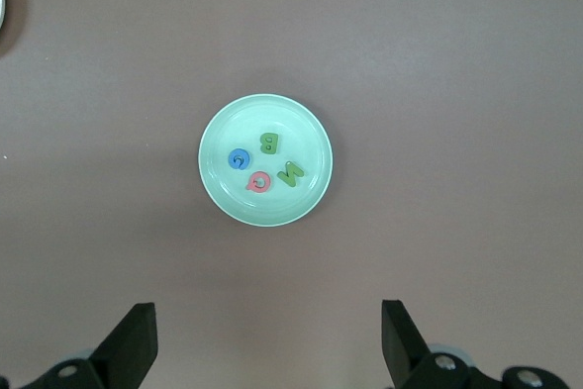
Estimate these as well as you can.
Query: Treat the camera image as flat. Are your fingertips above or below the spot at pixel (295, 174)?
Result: Below.
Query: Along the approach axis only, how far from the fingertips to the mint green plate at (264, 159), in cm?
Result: 42.7 centimetres.
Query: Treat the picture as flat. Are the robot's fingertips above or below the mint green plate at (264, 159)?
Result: Below.
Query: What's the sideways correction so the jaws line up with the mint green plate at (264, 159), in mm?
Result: Left by 30 millimetres.
